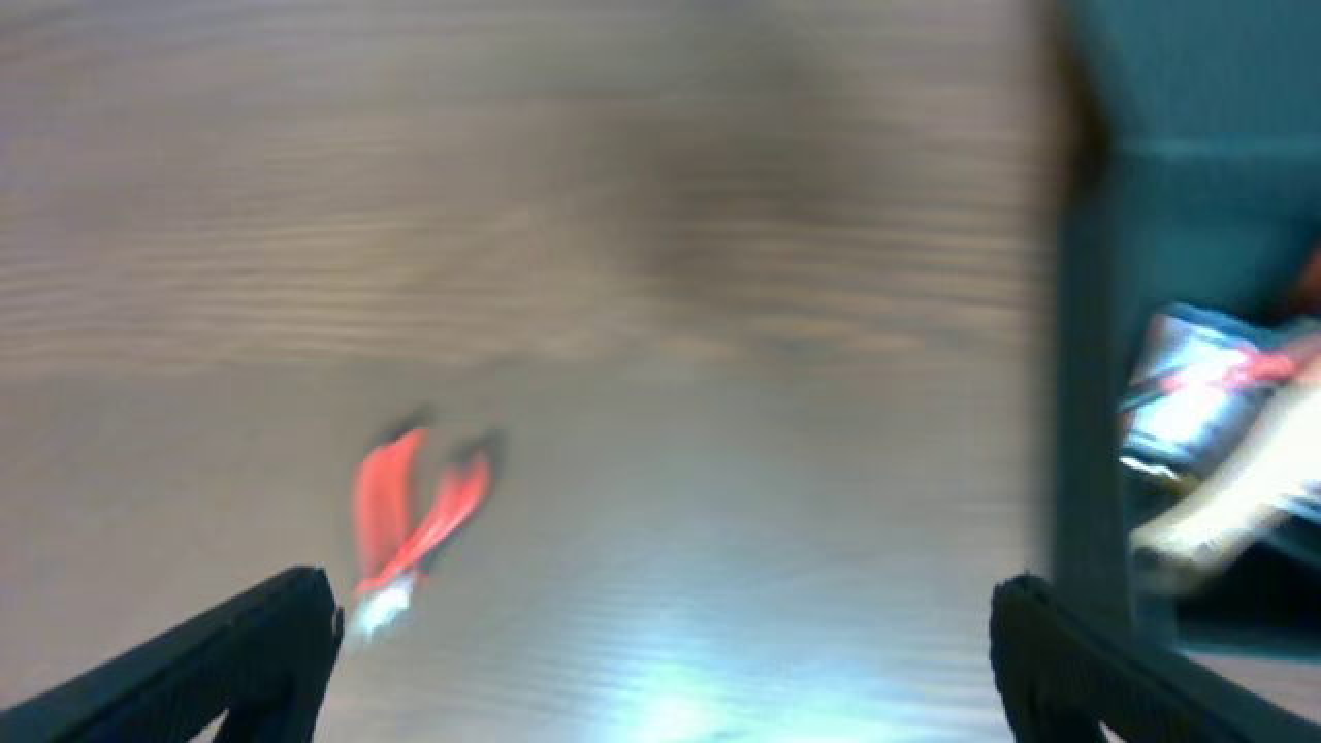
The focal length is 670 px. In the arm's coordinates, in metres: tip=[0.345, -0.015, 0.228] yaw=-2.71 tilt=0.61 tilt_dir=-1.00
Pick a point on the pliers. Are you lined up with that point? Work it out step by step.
Pliers: pixel (397, 550)
Spot straight below the gripper: (709, 512)
Error right in the picture ≈ -0.161 m
Error up in the picture ≈ -0.022 m
Picture right, in the arm's axes = (cos(yaw), sin(yaw)) = (cos(-2.71), sin(-2.71)) = (-0.908, -0.418)
Picture up, in the arm's axes = (-sin(yaw), cos(yaw)) = (0.418, -0.908)
Move = error right * picture right + error up * picture up = -0.161 * (-0.908, -0.418) + (-0.022) * (0.418, -0.908) = (0.137, 0.087) m
Target = tip + move = (0.345, -0.015) + (0.137, 0.087) = (0.482, 0.072) m
Distance to move = sqrt(0.137^2 + 0.087^2) = 0.162 m
Lined up (within 0.02 m)? 0.162 >= 0.02, so no
